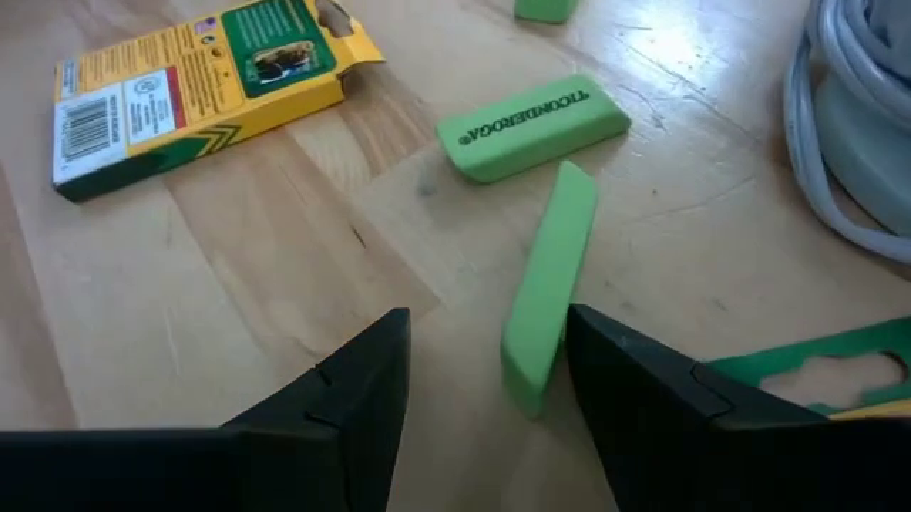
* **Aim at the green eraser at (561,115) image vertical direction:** up
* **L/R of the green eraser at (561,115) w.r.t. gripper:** right
